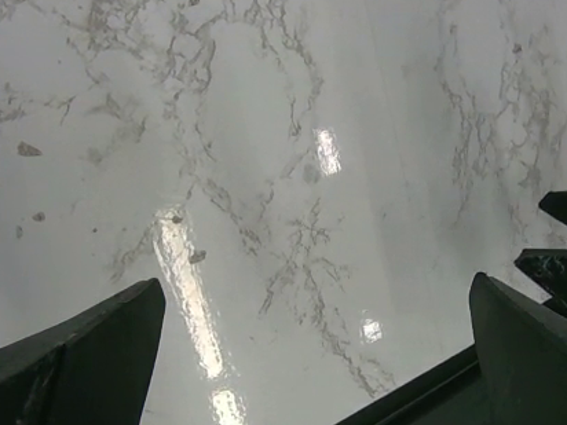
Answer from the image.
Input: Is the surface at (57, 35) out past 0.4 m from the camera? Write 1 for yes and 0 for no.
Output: 0
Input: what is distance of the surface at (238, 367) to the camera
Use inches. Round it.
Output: It's 13 in away.
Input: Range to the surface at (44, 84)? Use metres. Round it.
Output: It's roughly 0.28 m from the lens.
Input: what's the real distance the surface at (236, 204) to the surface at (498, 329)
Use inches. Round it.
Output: They're about 9 in apart.
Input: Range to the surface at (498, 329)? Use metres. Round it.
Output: The depth is 0.12 m.
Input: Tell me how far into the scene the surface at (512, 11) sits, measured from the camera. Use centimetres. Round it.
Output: That's 46 cm.
